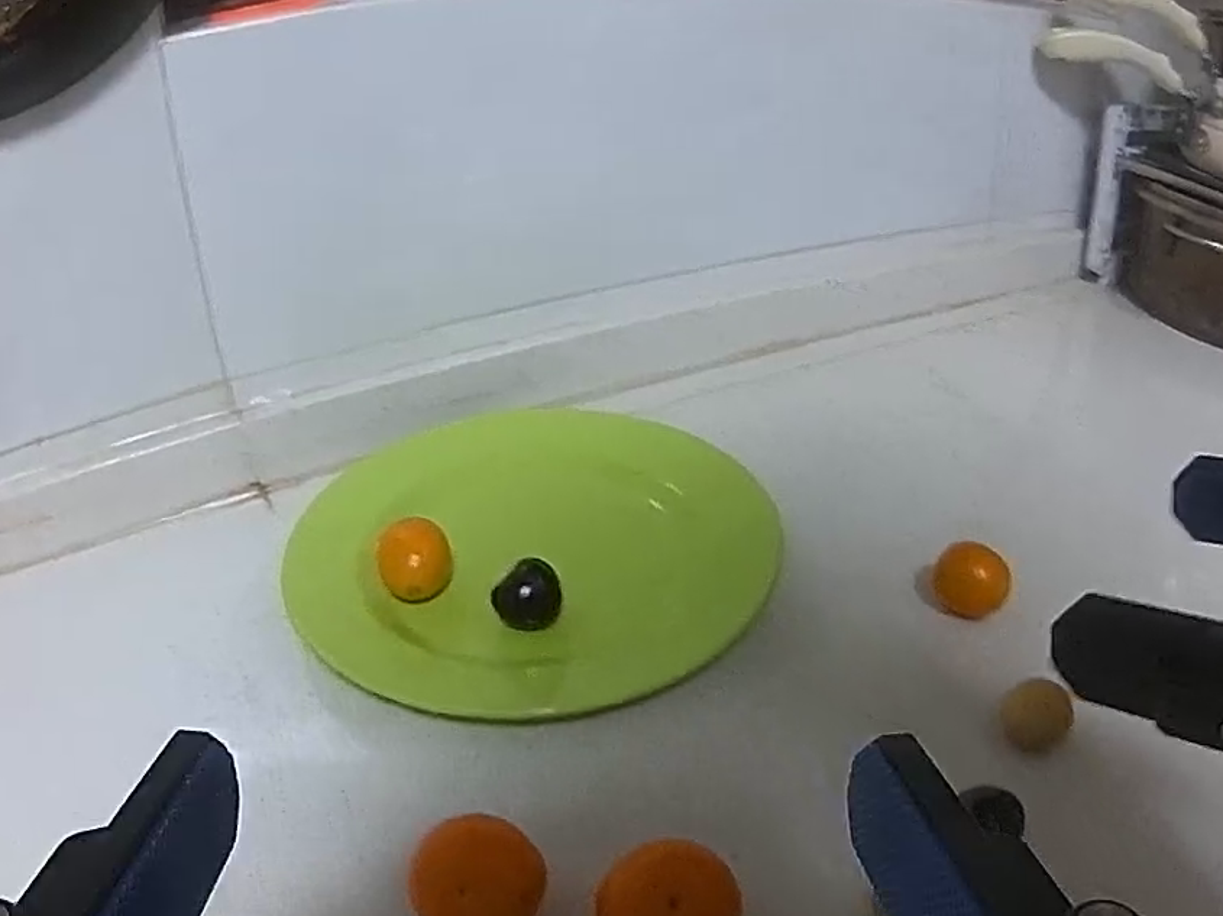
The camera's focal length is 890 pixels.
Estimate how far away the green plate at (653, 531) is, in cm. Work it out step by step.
Physical size: about 21.3 cm
Edge pixels: (282, 565), (777, 565)
Size in the image = 777 - 282 = 495 px
Depth = focal length * physical size / size in the image = 890 * 21.3 / 495 = 38.3 cm
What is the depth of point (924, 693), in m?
0.32
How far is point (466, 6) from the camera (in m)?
0.40
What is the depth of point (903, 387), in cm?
52.3
